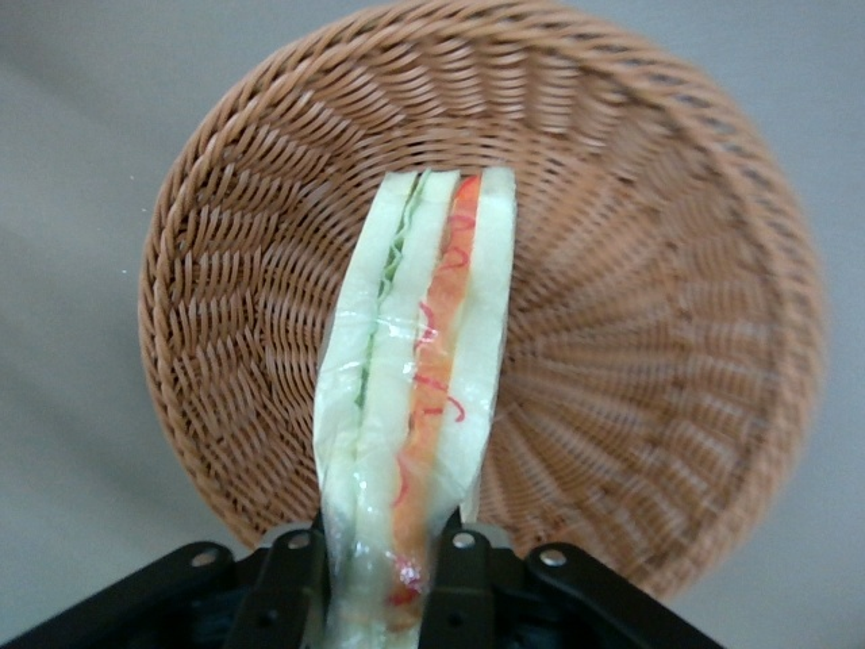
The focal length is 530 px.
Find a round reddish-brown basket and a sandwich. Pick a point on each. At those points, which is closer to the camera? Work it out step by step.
Round reddish-brown basket: pixel (648, 326), depth ≈ 24.8 cm
Sandwich: pixel (411, 391), depth ≈ 14.7 cm
Comparison: 14.7 < 24.8
Closer to the camera: sandwich
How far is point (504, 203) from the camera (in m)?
0.182
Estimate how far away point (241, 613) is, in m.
0.087
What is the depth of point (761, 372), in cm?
21.4
